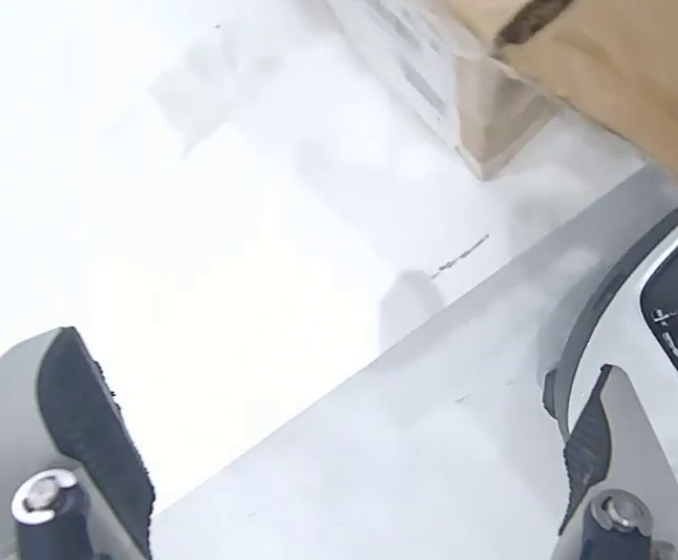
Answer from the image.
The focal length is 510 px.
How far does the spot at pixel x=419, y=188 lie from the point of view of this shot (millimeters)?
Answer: Approx. 277 millimeters
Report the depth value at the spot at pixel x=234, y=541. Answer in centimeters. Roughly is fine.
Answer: Approx. 93 centimeters
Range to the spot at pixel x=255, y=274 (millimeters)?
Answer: Approx. 303 millimeters
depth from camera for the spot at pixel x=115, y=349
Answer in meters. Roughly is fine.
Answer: Approx. 0.33 meters
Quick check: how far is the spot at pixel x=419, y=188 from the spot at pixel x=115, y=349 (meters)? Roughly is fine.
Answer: Approx. 0.22 meters
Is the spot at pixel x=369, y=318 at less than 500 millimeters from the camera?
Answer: Yes
